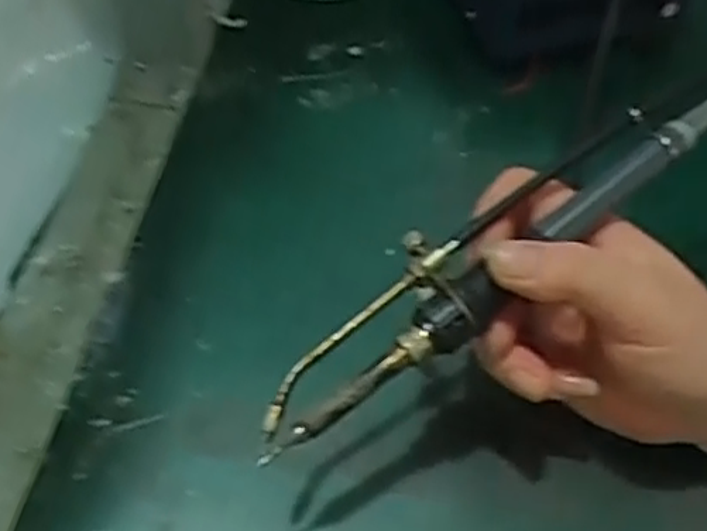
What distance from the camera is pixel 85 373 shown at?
36.5 centimetres

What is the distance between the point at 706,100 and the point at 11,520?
0.30 metres

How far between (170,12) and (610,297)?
0.902 ft

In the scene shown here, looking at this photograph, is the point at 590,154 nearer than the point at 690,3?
Yes

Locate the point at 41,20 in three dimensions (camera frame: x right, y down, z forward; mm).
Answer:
(-158, -124, 435)

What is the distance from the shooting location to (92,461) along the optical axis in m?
0.35

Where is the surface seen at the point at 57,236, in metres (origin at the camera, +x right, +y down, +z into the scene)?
(-0.138, -0.013, 0.402)

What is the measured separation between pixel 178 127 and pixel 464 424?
20.6cm

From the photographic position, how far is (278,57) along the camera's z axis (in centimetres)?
47.8

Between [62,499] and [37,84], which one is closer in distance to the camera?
[62,499]

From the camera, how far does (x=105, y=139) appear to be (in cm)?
44.1

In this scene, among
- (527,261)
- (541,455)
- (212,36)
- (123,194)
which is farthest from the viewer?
(212,36)

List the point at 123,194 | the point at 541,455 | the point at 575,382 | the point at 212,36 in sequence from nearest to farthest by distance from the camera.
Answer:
the point at 575,382
the point at 541,455
the point at 123,194
the point at 212,36

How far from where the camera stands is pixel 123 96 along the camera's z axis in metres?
0.46

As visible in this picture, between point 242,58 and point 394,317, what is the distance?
0.23 m

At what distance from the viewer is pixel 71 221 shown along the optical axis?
406 mm

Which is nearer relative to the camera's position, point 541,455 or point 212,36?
point 541,455

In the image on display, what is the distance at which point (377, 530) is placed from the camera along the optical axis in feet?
1.11

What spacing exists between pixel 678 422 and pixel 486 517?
0.265 feet

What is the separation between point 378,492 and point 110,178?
19.8 cm

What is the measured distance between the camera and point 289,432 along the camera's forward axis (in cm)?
29.0

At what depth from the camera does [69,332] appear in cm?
37.7

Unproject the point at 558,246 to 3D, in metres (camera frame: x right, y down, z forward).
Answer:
(0.068, -0.006, 0.294)
